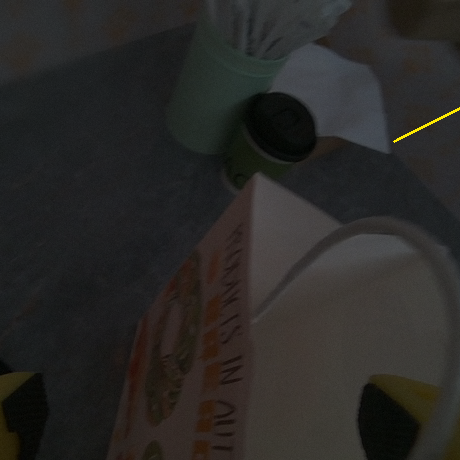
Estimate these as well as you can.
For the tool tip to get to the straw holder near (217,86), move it 1.5 cm right, 3.8 cm up and 39.8 cm forward.
